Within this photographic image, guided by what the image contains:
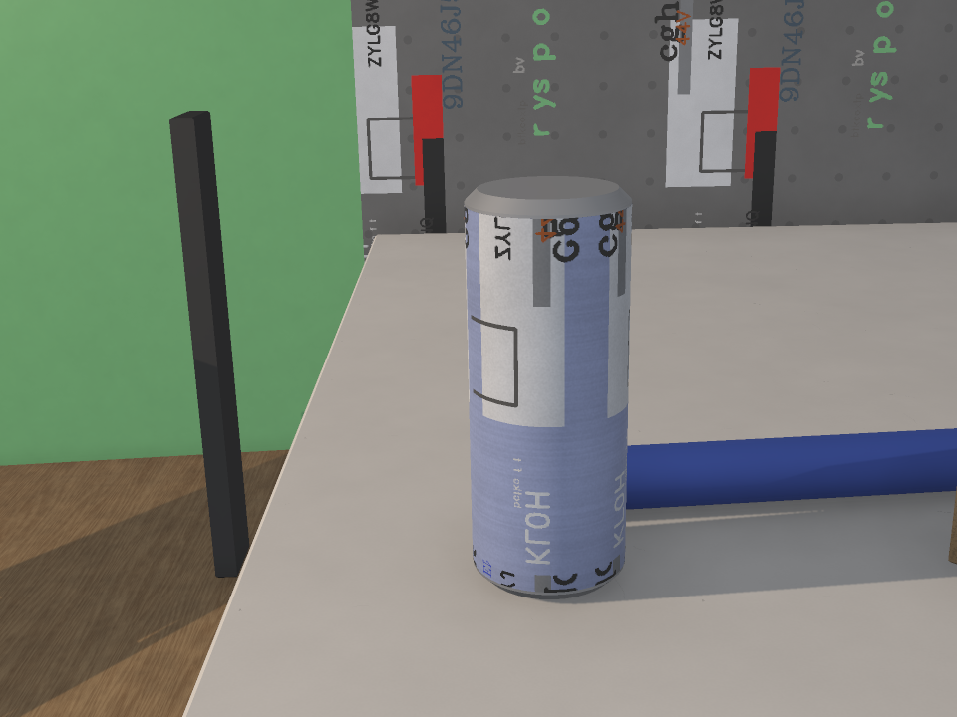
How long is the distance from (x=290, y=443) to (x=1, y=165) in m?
0.968

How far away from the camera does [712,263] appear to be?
2.752 ft

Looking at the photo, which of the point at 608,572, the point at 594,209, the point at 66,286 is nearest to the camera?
the point at 594,209

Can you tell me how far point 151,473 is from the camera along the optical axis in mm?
2860

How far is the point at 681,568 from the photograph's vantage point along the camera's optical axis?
15.81 inches

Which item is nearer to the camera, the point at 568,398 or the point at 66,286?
the point at 568,398

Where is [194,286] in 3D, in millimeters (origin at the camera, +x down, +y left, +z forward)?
(-135, 531, 2151)

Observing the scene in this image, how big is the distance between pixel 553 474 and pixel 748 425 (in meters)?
0.193

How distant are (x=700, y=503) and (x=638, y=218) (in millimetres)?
549

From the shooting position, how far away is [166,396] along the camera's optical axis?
2915 millimetres

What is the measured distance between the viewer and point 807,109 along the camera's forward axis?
932 mm

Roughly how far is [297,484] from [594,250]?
0.627ft

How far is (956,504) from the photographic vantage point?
0.394 metres

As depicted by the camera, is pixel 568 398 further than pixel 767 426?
No

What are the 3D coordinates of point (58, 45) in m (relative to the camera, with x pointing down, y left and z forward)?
(-0.719, 0.964, 2.637)

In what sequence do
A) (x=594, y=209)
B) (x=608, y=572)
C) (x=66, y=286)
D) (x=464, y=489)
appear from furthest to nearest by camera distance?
(x=66, y=286) → (x=464, y=489) → (x=608, y=572) → (x=594, y=209)

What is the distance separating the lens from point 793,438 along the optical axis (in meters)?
0.446

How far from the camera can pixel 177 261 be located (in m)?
2.814

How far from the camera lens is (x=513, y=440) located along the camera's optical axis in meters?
0.364

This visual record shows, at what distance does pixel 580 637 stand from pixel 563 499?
0.043 m

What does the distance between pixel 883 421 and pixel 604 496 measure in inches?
8.48

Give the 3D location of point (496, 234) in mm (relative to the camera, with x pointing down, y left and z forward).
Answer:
(-37, -6, 346)

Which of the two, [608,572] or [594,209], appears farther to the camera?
[608,572]
